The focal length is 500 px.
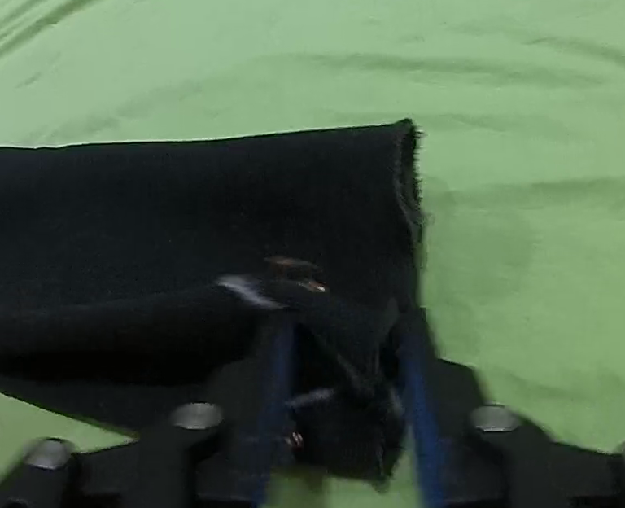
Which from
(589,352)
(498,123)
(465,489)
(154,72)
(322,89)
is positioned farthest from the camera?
(154,72)

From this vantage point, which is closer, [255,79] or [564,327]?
[564,327]

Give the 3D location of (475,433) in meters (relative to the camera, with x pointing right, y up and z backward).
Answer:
(0.026, -0.030, -0.074)

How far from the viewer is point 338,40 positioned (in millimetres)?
256

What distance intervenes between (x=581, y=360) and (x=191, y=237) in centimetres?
15.6

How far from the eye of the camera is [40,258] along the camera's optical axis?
0.753ft

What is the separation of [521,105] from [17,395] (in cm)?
26.3

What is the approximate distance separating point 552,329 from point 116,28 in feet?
1.196

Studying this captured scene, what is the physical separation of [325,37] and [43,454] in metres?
0.250

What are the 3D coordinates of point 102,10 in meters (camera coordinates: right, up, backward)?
(-0.188, 0.205, -0.372)

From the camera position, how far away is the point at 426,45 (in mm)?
234

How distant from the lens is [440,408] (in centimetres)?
8.3

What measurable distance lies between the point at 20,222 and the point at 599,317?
0.914 ft

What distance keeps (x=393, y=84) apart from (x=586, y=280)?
0.130 metres

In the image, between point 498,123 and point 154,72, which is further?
point 154,72

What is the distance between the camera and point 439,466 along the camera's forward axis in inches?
2.82

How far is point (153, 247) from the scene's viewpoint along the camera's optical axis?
0.209 metres

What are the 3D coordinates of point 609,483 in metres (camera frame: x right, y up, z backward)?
(0.047, -0.039, -0.065)

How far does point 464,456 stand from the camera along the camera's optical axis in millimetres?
73

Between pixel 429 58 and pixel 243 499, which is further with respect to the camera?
pixel 429 58

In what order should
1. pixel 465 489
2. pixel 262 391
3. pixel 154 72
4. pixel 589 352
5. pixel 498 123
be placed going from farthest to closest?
pixel 154 72 > pixel 498 123 > pixel 589 352 > pixel 262 391 > pixel 465 489

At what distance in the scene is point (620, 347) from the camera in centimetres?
14.0

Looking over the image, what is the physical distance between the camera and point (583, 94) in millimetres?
186
